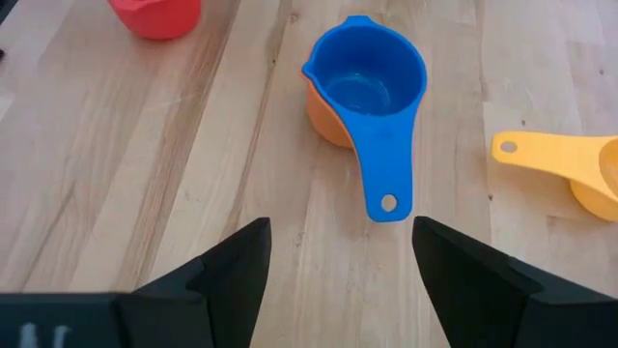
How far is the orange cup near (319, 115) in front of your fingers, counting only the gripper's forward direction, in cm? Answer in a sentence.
Measured along the approach axis, the fingertips are short of the orange cup near (319, 115) by 12.3 cm.
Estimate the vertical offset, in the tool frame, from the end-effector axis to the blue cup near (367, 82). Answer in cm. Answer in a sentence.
In gripper coordinates, the vertical correction needed to align with the blue cup near (367, 82) is 3.8 cm up.
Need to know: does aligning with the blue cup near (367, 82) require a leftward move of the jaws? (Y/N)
N.
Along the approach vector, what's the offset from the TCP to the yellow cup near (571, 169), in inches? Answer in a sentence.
Projected onto the approach axis, the distance from the fingertips to the yellow cup near (571, 169) comes to 4.4 in.
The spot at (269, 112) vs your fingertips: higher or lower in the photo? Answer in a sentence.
The spot at (269, 112) is higher in the photo.
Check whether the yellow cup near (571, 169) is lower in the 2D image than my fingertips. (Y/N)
N.
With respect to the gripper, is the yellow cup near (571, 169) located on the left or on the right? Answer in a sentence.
From the hand's current position, the yellow cup near (571, 169) is to the right.
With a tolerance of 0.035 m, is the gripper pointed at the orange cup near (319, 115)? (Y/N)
Y.
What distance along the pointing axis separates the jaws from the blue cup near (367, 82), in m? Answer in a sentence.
The forward distance from the fingertips along the approach axis to the blue cup near (367, 82) is 0.167 m.
